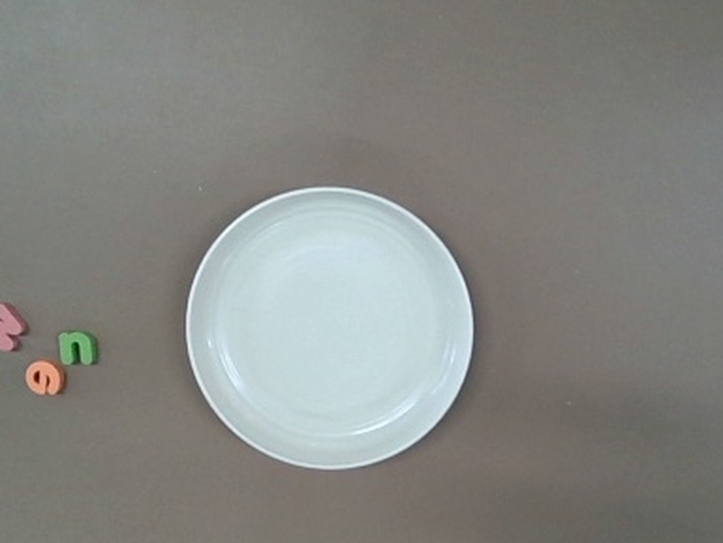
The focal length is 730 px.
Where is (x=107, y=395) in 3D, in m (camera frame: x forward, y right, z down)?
(0.537, -0.189, 0.093)

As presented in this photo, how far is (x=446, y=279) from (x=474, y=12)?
0.584 ft

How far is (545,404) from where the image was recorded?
526 millimetres

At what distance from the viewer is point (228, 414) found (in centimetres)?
51.6

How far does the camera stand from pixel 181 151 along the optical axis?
0.516 meters

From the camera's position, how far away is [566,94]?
50.3 cm

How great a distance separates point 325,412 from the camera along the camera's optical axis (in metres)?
0.530

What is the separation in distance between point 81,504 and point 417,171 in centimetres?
35.8

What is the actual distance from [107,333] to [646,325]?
0.391m

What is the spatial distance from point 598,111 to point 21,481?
0.504 m

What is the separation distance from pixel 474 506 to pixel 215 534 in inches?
7.91

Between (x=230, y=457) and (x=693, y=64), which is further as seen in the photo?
(x=230, y=457)

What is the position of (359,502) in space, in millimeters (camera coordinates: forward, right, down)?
(539, -1, 176)

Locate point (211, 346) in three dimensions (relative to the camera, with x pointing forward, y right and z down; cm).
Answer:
(51.6, -10.7, 5.4)

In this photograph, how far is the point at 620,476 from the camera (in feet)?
1.739

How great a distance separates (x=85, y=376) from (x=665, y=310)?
42.6 centimetres

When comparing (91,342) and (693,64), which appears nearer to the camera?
(693,64)

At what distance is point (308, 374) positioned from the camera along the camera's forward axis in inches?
20.76

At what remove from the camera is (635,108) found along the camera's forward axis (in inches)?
19.79

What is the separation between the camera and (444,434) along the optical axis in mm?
531
